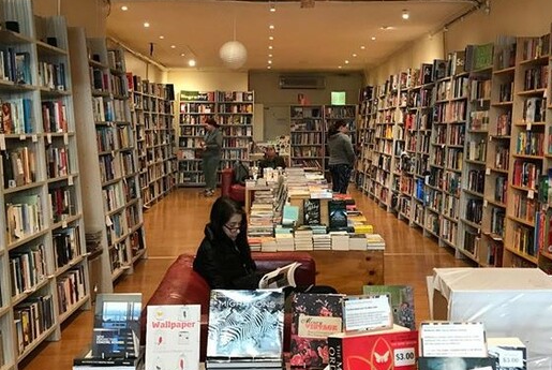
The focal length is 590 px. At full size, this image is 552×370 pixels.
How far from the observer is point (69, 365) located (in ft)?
13.9

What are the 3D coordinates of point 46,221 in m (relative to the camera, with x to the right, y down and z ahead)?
(-1.71, 0.27, 4.52)

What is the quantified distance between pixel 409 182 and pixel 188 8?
15.0ft

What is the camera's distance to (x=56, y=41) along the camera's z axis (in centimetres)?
490

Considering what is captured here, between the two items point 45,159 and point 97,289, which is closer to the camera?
point 45,159

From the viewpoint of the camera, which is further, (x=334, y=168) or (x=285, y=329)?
(x=334, y=168)

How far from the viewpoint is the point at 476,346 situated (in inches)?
57.2

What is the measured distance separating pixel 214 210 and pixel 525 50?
3661mm

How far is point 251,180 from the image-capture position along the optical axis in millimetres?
8016

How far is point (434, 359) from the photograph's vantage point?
1.43 metres

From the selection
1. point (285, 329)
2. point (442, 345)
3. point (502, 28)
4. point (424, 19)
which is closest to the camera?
point (442, 345)

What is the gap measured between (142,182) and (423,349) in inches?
381

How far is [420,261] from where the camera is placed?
707cm

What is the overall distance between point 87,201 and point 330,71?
39.8 feet

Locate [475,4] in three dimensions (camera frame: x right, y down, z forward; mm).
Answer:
(2595, -2341, 7429)

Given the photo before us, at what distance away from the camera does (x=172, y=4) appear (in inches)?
307

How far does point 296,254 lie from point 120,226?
2.77 metres

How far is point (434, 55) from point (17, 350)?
26.1 ft

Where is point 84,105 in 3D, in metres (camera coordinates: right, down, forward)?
(-1.84, -0.77, 5.70)

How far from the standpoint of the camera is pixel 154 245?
26.9ft

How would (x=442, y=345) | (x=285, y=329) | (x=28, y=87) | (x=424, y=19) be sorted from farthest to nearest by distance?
(x=424, y=19), (x=28, y=87), (x=285, y=329), (x=442, y=345)

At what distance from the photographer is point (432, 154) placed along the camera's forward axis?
28.9 feet

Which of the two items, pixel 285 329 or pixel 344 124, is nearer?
pixel 285 329
